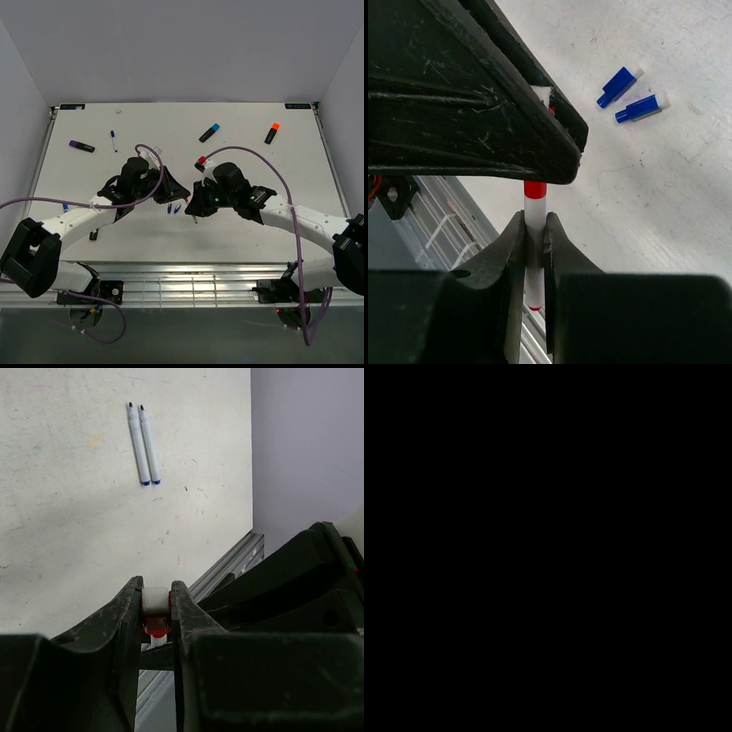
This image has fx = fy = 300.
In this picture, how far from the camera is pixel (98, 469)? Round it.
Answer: The camera is 29 centimeters from pixel (98, 469).
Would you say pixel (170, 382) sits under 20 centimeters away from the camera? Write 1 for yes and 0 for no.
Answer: 0
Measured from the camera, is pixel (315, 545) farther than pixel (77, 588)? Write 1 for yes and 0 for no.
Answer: 0
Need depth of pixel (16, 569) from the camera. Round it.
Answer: It's about 23 centimeters away.
